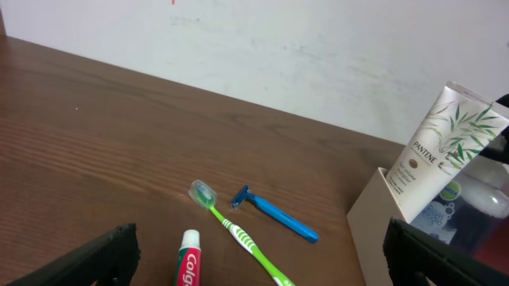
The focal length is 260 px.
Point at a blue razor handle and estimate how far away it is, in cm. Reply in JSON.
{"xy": [264, 206], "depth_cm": 32.7}
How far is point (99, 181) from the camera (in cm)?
30.6
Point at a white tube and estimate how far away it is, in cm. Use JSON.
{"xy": [465, 120], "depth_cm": 23.5}
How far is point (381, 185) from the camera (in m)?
0.31
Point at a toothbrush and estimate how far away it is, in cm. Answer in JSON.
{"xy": [202, 194], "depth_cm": 31.5}
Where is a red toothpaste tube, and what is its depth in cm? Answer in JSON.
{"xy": [189, 251], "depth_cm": 23.9}
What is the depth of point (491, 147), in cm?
23.8
